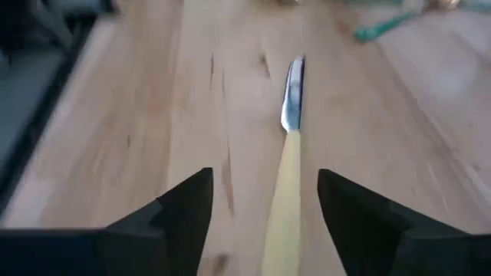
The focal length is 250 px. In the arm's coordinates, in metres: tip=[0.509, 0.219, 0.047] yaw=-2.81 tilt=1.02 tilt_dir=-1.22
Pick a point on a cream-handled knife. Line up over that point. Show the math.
Cream-handled knife: at (280, 264)
Where the gripper would land: (264, 224)
Error right in the picture: about 0.008 m
Error up in the picture: about -0.023 m
Picture right, in the arm's axes = (cos(yaw), sin(yaw)) = (cos(-2.81), sin(-2.81)) = (-0.946, -0.326)
Picture up, in the arm's axes = (-sin(yaw), cos(yaw)) = (0.326, -0.946)
Move = error right * picture right + error up * picture up = 0.008 * (-0.946, -0.326) + (-0.023) * (0.326, -0.946) = (-0.015, 0.019) m
Target = tip + move = (0.509, 0.219) + (-0.015, 0.019) = (0.494, 0.238) m
Distance to move = sqrt((-0.015)^2 + 0.019^2) = 0.024 m
Lined up before the move (within 0.02 m)? 0.024 >= 0.02, so no
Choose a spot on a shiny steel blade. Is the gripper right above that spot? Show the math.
Shiny steel blade: at (294, 87)
Where the gripper would land: (264, 224)
Error right in the picture: about 0.034 m
Error up in the picture: about 0.128 m
Picture right, in the arm's axes = (cos(yaw), sin(yaw)) = (cos(-2.81), sin(-2.81)) = (-0.946, -0.326)
Picture up, in the arm's axes = (-sin(yaw), cos(yaw)) = (0.326, -0.946)
Move = error right * picture right + error up * picture up = 0.034 * (-0.946, -0.326) + 0.128 * (0.326, -0.946) = (0.010, -0.132) m
Target = tip + move = (0.509, 0.219) + (0.010, -0.132) = (0.519, 0.087) m
Distance to move = sqrt(0.010^2 + (-0.132)^2) = 0.132 m
Lined up (within 0.02 m)? 0.132 >= 0.02, so no
